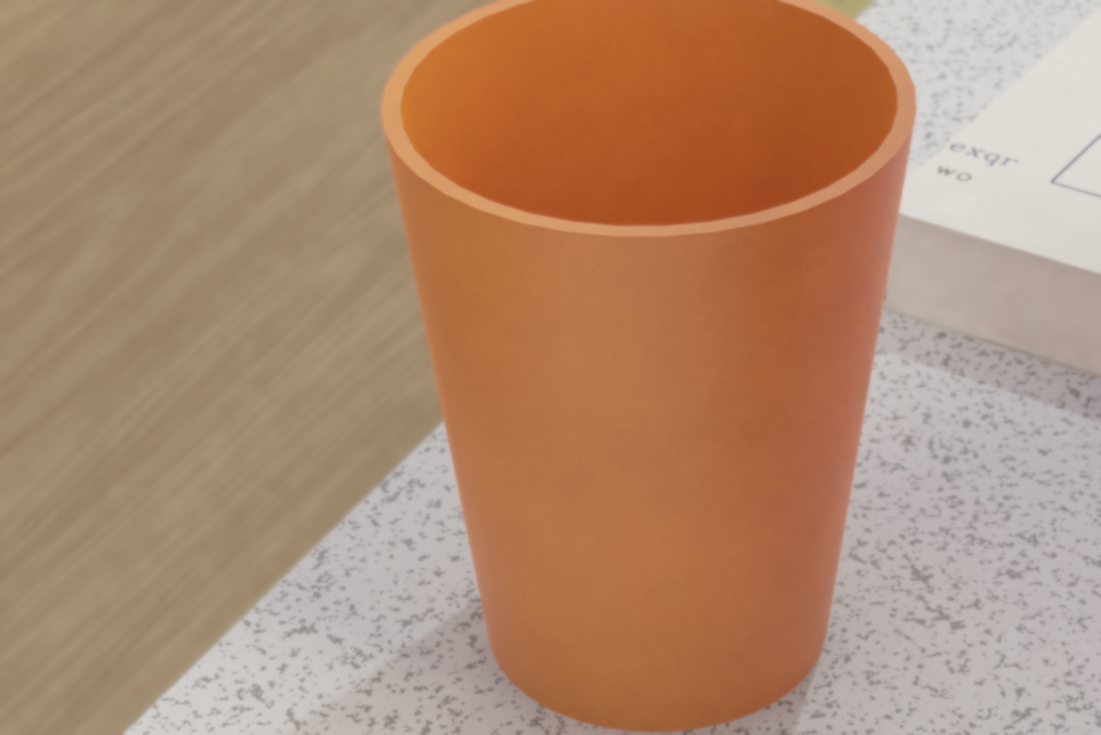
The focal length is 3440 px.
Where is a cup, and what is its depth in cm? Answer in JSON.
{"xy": [652, 351], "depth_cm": 52.9}
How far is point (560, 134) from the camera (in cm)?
59.2
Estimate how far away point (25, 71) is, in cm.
90.0
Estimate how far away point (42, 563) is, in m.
0.966
